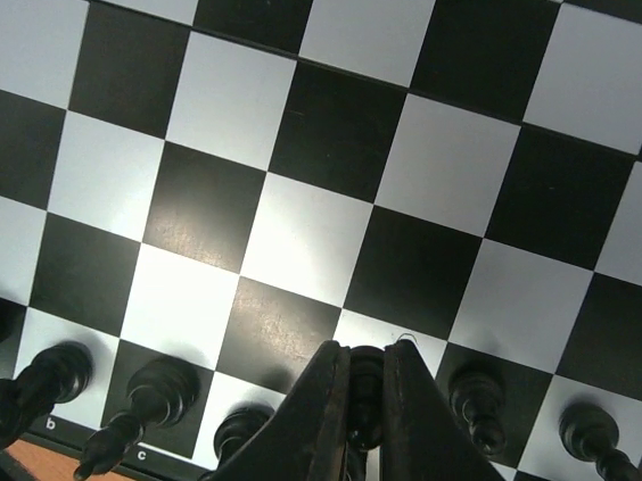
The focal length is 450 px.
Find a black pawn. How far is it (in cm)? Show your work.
Location: (57, 375)
Opposite edges: (22, 369), (51, 409)
Size in the image = √((51 − 22)² + (409 − 369)²) = 49 px
True size ≈ 1.4 cm
Depth = focal length × true size / size in the image = 450 × 1.4 / 49 = 12.9 cm
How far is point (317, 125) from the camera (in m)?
0.123
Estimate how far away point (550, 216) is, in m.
0.121
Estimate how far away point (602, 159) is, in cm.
11.8
